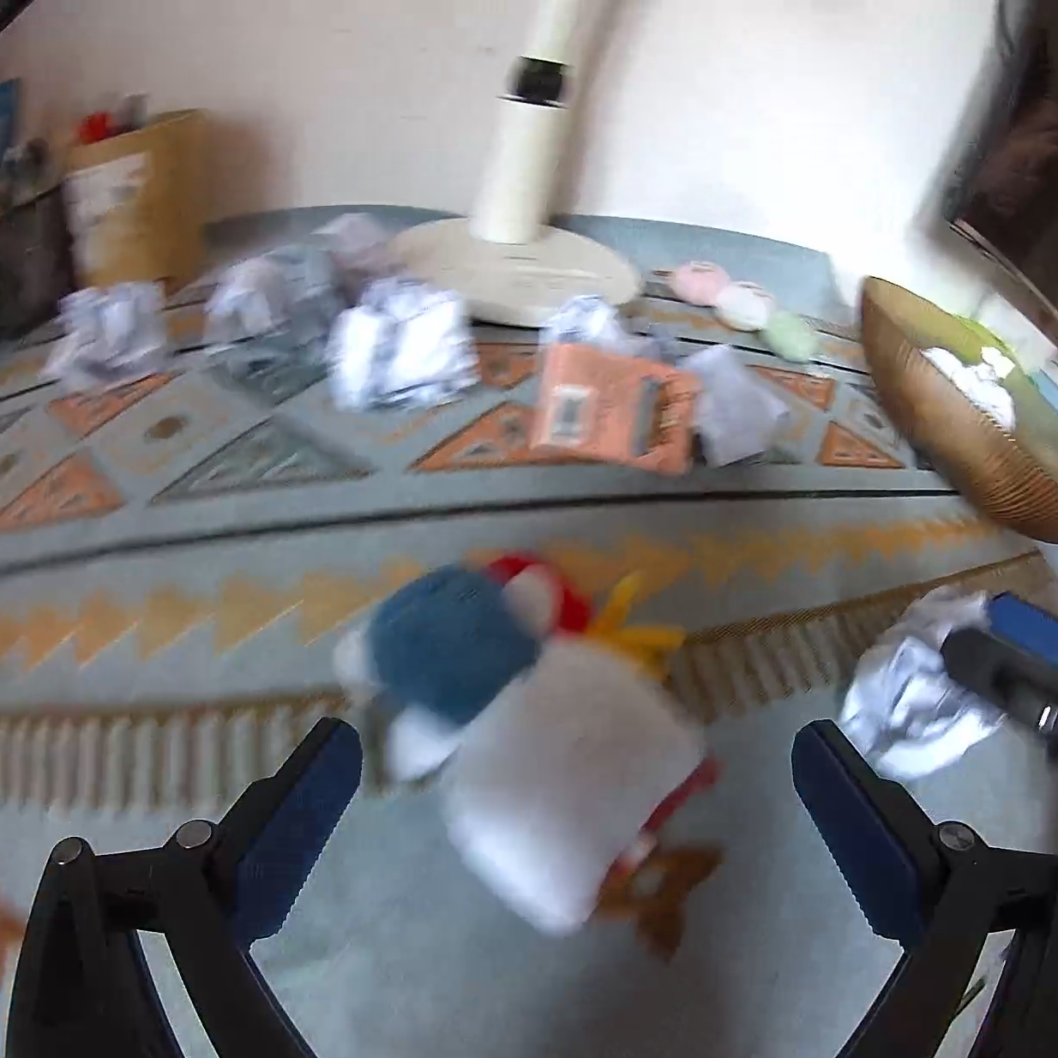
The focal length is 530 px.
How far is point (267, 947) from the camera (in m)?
0.083
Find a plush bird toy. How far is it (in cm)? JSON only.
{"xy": [566, 756], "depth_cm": 9.2}
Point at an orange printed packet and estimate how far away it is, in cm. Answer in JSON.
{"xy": [604, 408], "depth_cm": 18.1}
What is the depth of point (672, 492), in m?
0.202
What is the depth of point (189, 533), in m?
0.140
